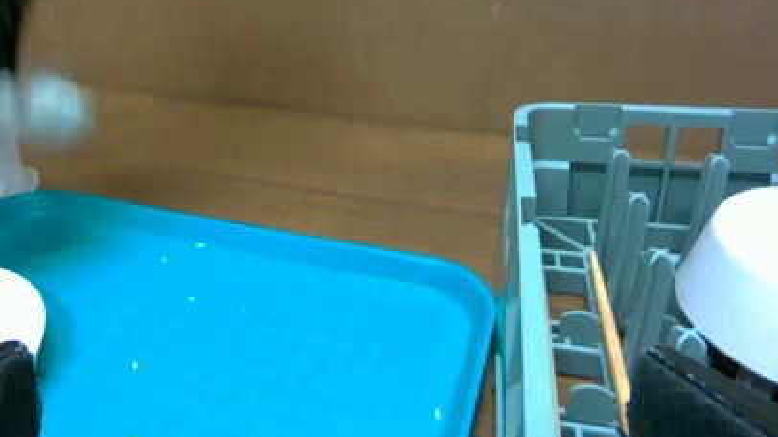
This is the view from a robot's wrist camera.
[request] How far in front of the tool tip does the dish rack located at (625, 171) sit along the tool axis, ignoring sideways offset, in m?
[reply] 0.276m
[request] Should the end effector go left or right so it's aligned with the dish rack?
[reply] right
